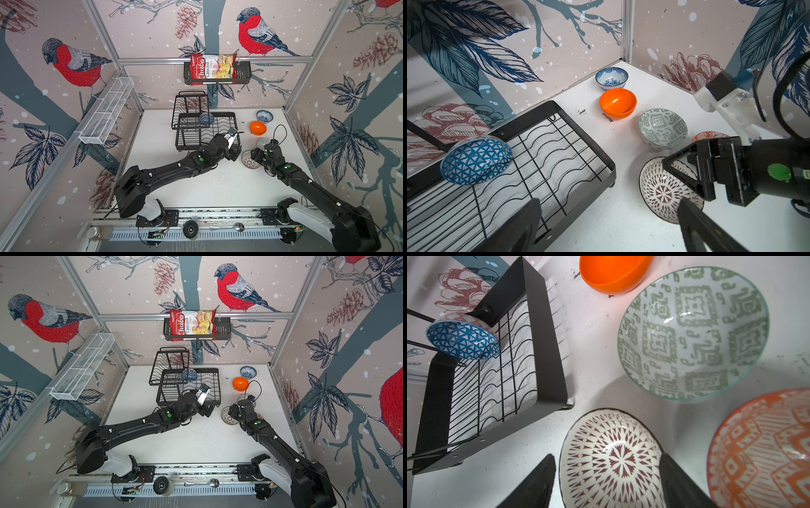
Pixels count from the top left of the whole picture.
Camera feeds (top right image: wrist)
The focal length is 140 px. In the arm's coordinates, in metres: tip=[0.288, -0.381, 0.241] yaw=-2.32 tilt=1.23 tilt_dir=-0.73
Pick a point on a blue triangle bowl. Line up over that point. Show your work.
Blue triangle bowl: pixel (476, 160)
Where the gripper would land: (613, 243)
Offset right in the image ≈ -0.290 m
Offset up in the image ≈ 0.127 m
Image right, in the arm's axes = (cos(yaw), sin(yaw)) = (cos(-2.32), sin(-2.32)) = (-0.681, -0.732)
Image up, in the arm's axes = (-sin(yaw), cos(yaw)) = (0.732, -0.681)
Move = offset right × image right + offset up × image up = -0.290 × (-0.681, -0.732) + 0.127 × (0.732, -0.681) = (0.290, 0.126) m
Target = tip + move = (0.288, -0.381) + (0.290, 0.126) = (0.578, -0.255) m
Length of the move = √(0.290² + 0.126²) = 0.316 m
Already lined up (within 0.02 m)? 0.316 ≥ 0.02, so no
